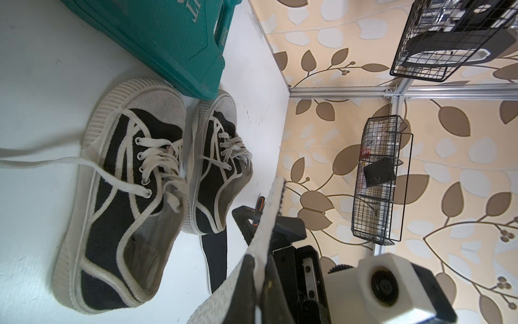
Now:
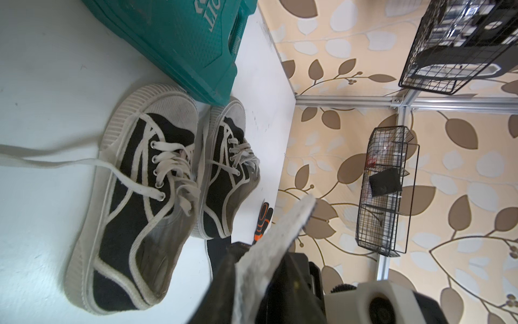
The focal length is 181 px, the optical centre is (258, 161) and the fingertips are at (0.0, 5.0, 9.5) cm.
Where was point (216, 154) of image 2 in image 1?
[206, 149]
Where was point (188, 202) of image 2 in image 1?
[176, 199]
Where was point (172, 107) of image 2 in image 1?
[157, 102]
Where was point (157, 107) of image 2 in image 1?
[141, 102]
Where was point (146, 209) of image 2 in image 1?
[132, 207]
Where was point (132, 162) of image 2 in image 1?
[116, 159]
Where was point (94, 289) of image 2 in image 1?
[82, 288]
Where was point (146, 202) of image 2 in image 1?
[132, 200]
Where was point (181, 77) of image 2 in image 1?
[166, 71]
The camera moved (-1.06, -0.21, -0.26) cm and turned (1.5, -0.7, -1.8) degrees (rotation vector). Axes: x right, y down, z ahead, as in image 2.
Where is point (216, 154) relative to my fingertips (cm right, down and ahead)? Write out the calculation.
In image 1: (206, 149)
Lens distortion: small
Without the rotation = (206, 149) rotated by (-1.5, 0.7, 1.8) degrees = (209, 152)
Shift in x = 209 - 216 = -7 px, too small to triangulate
Estimated depth ≈ 29.4 cm
Right of the camera = (x - centre x) × depth / focal length = (216 - 258) × 29.4 / 181 = -6.8 cm
Down from the camera = (y - centre y) × depth / focal length = (154 - 161) × 29.4 / 181 = -1.1 cm
From the fingertips = (right, down, depth) - fingertips = (-6.8, -1.1, 29.4) - (0.0, 5.0, 9.5) = (-6.8, -6.1, 19.9) cm
Between the fingers? no
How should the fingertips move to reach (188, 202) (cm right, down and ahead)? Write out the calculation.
In image 1: (176, 199)
Lens distortion: small
Without the rotation = (176, 199) rotated by (-1.5, 0.7, 1.8) degrees = (177, 201)
Shift in x = 177 - 188 = -11 px
Pixels from centre = 177 - 258 = -81 px
Depth = (focal length × move right - pixels from centre × move ahead) / shift = (181 × (-1.06) - (-81) × (-0.26)) / (-11) = (-191.86 - 21.06) / (-11) = -212.92 / (-11) = 19.4 cm
Right of the camera ≈ -7.5 cm
Down from the camera ≈ 4.1 cm
From the fingertips = (right, down, depth) - fingertips = (-7.5, 4.1, 19.4) - (0.0, 5.0, 9.5) = (-7.5, -0.9, 9.9) cm
Between the fingers? no
